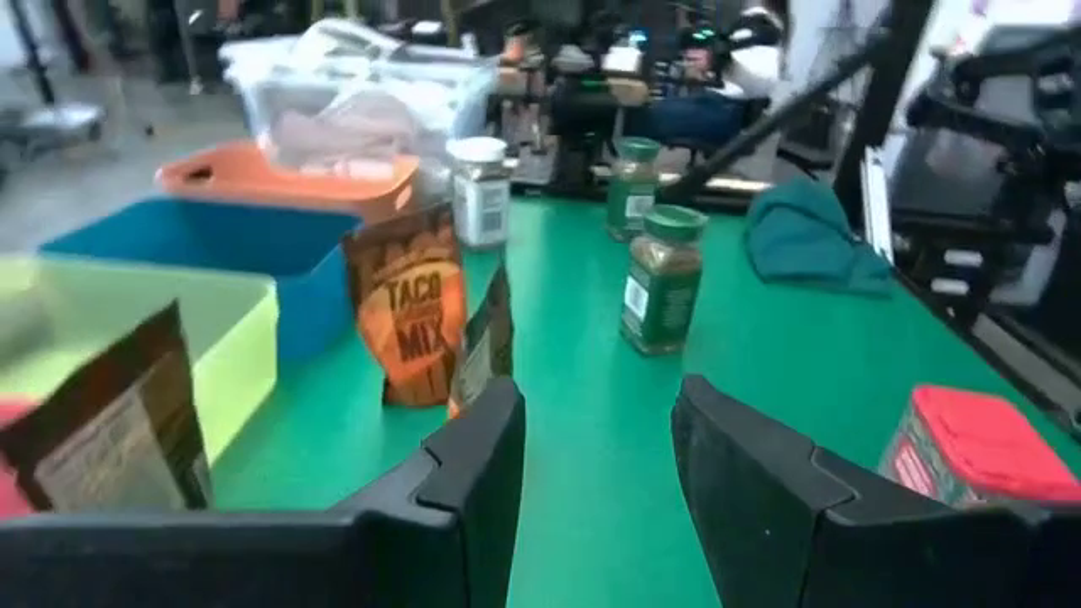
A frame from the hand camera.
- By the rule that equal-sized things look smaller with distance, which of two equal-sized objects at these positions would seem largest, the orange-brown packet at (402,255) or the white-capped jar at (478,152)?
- The orange-brown packet.
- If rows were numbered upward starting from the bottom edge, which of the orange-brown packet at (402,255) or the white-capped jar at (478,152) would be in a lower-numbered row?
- The orange-brown packet.
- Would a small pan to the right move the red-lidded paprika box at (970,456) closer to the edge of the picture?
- No.
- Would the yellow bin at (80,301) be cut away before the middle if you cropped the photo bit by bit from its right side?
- No.
